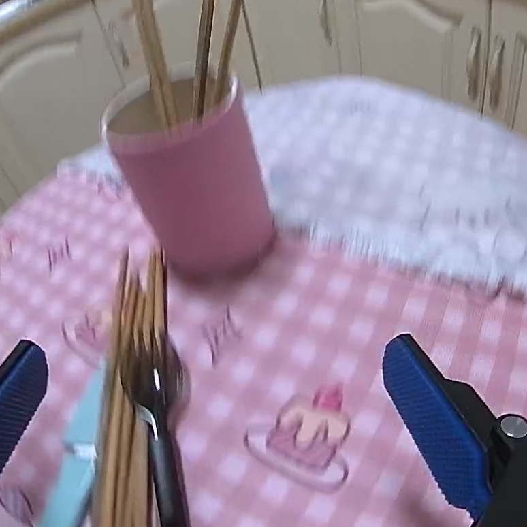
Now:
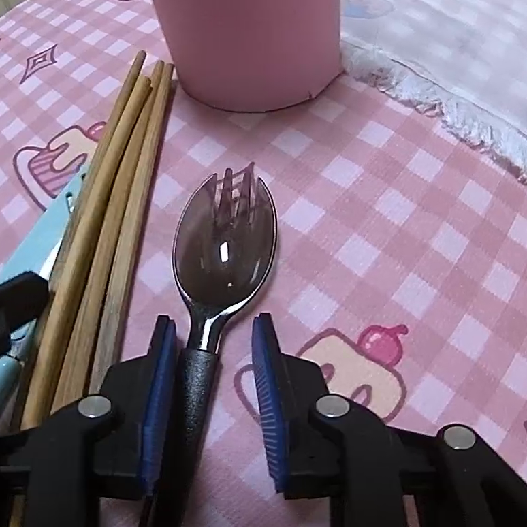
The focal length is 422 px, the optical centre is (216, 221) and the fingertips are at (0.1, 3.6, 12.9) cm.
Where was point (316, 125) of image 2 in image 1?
[265, 274]
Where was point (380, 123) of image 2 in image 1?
[306, 263]
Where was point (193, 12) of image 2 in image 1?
[173, 226]
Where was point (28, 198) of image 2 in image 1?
[82, 356]
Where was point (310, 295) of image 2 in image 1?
[279, 381]
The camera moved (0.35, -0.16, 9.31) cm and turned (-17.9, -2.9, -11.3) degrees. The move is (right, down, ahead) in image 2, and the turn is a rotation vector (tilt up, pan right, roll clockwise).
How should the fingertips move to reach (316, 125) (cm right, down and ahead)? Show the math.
Match in image 1: (265, 274)
Lens distortion: too large to triangulate
Depth by eye ≈ 16.8 cm
Right of the camera ≈ 4.2 cm
Down from the camera ≈ -4.0 cm
Offset = (right, down, depth) - fingertips = (4.2, -4.0, 16.8) - (0.1, 3.6, 12.9) = (4.1, -7.6, 3.9) cm
Would closing now pinch that exact spot? no
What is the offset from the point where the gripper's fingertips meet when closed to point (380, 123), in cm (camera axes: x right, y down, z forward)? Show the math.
Match in image 1: (306, 263)
Lens distortion: too large to triangulate
Depth by eye ≈ 16.3 cm
Right of the camera ≈ 6.8 cm
Down from the camera ≈ -4.1 cm
Offset = (right, down, depth) - fingertips = (6.8, -4.1, 16.3) - (0.1, 3.6, 12.9) = (6.7, -7.7, 3.4) cm
Would closing now pinch that exact spot? no
